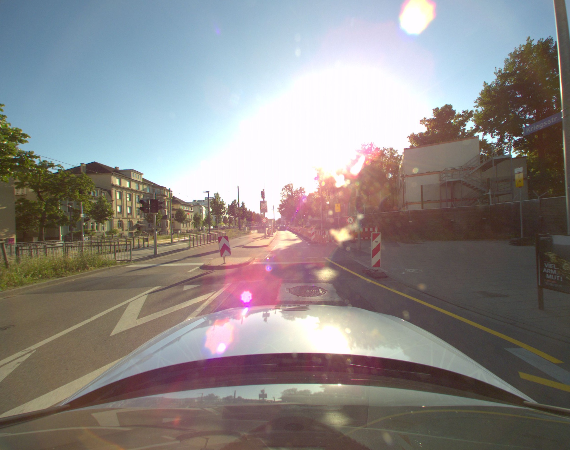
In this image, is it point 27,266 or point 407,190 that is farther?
point 407,190

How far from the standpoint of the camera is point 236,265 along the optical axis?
785 centimetres

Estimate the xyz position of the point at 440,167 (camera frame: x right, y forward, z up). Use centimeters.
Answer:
(1475, 2072, 541)

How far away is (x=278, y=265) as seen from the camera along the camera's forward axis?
8.07m

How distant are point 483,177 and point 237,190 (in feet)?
122

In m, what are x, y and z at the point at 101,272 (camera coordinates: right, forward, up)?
(-6.57, 7.47, -1.68)

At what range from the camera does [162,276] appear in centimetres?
668

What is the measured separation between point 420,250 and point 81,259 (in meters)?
14.2

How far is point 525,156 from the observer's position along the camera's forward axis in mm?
31372

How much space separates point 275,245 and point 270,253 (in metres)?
4.05

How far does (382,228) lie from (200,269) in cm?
1381

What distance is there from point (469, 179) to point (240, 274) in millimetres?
23209

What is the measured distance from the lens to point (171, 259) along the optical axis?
33.3 feet

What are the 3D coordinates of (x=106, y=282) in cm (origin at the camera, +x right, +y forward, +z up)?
(-524, 612, -165)

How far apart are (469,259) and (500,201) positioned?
29.9 meters

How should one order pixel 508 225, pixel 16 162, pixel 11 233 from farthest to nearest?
pixel 11 233, pixel 508 225, pixel 16 162

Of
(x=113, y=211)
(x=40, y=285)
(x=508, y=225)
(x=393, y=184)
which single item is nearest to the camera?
(x=40, y=285)

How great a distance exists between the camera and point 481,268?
638cm

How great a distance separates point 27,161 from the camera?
713 cm

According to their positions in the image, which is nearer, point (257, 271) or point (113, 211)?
point (257, 271)

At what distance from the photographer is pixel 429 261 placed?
25.4 ft

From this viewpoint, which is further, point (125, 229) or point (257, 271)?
point (125, 229)

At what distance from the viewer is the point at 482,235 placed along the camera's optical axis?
13.2 m
